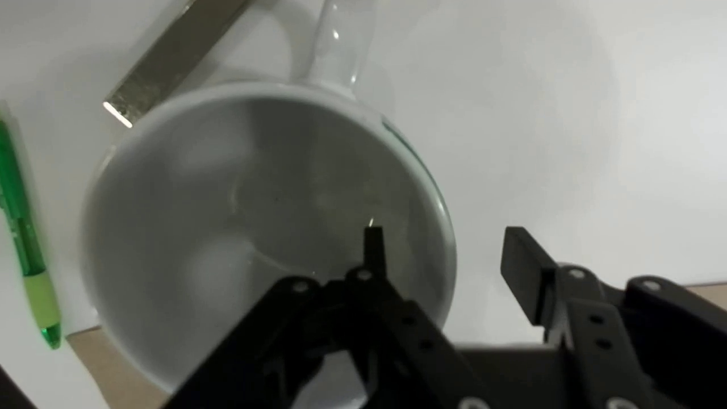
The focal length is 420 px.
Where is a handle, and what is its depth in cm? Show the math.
Pixel: (344, 33)
Edges: (316, 38), (367, 50)
Apparent size = √((367 - 316)² + (50 - 38)²) = 52 px
Real size ≈ 2.4 cm
Distance from the camera = focal length · real size / apparent size = 420 · 2.4 / 52 = 19.4 cm
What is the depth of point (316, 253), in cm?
21.0
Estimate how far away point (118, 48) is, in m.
0.191
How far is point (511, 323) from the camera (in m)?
0.240
